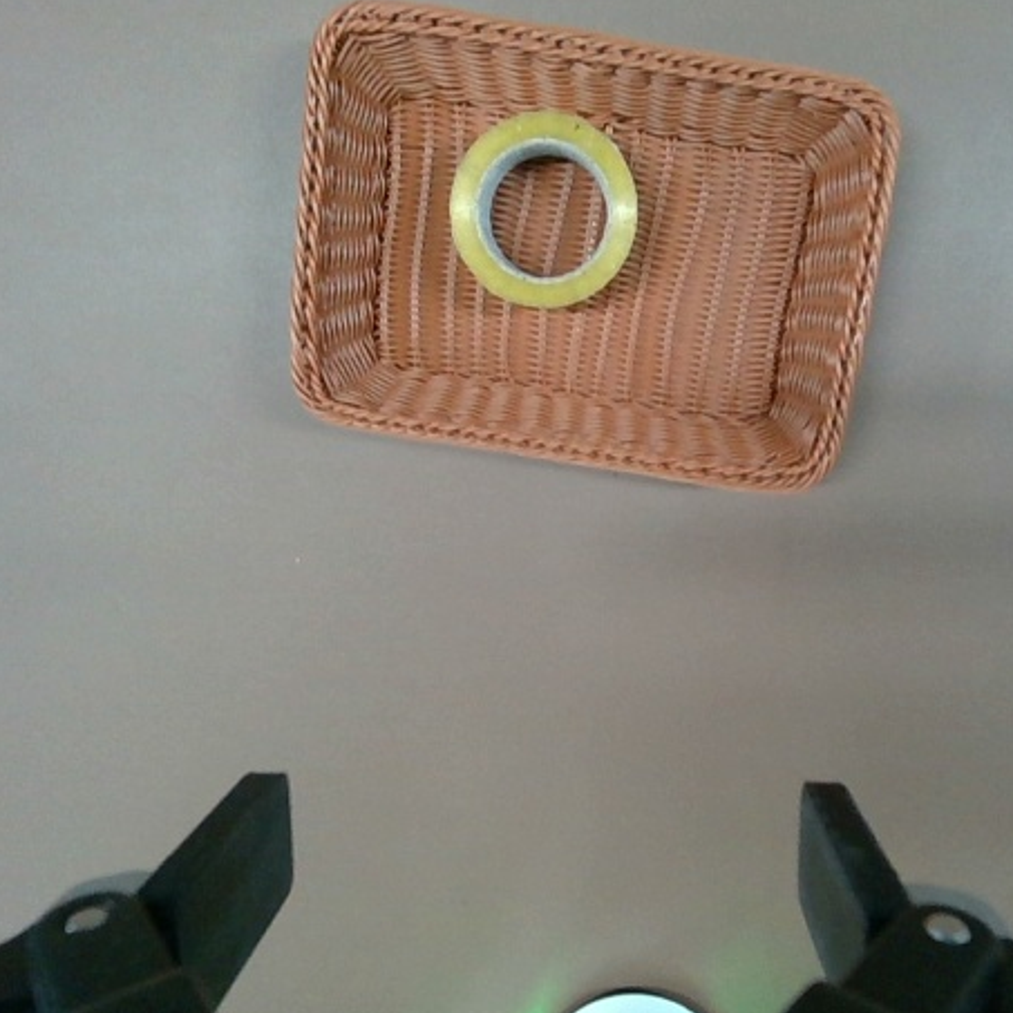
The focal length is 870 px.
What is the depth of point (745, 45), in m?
0.54
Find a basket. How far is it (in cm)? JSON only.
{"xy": [707, 370], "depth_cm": 58.2}
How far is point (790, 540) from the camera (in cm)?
60.6
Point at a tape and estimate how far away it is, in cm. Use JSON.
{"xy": [533, 135], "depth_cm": 50.3}
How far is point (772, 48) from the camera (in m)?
0.54
